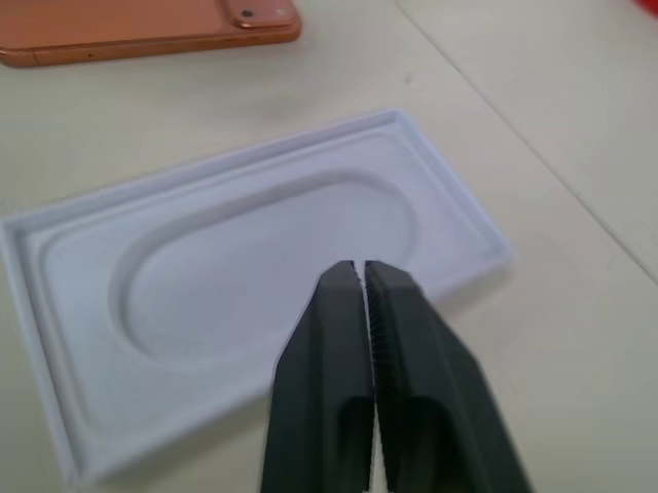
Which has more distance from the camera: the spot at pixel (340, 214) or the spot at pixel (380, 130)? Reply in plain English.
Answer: Between the spot at pixel (380, 130) and the spot at pixel (340, 214), the greater distance from the camera belongs to the spot at pixel (380, 130).
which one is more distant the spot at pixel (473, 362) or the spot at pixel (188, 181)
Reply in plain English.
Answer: As for the spot at pixel (473, 362) and the spot at pixel (188, 181), the farther away is the spot at pixel (188, 181).
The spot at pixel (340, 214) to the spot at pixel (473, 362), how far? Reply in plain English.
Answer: Between the spot at pixel (340, 214) and the spot at pixel (473, 362), the distance is 11.7 cm.
